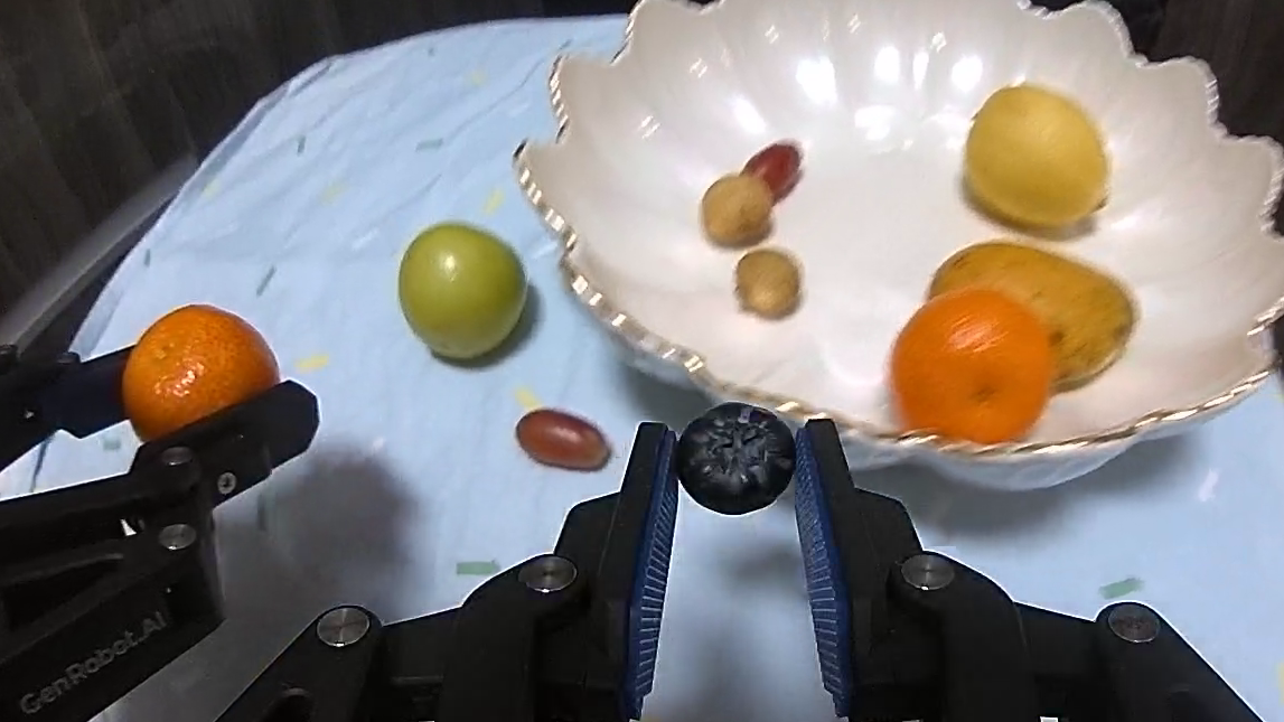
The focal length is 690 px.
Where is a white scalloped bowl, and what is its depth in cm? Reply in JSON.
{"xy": [869, 67], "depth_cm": 33.2}
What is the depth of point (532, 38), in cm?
42.3
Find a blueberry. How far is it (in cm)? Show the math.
Location: (738, 451)
Edge pixels: (735, 403), (735, 513)
Size in pixels = 513 - 403 = 110 px
Actual size ≈ 2.0 cm
Distance = focal length · actual size / size in pixels = 690 · 2.0 / 110 = 12.5 cm
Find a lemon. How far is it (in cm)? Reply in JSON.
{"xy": [1037, 163], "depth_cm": 24.5}
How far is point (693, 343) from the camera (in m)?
0.22
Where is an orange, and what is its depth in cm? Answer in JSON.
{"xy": [968, 361], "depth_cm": 17.0}
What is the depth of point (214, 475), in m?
0.11
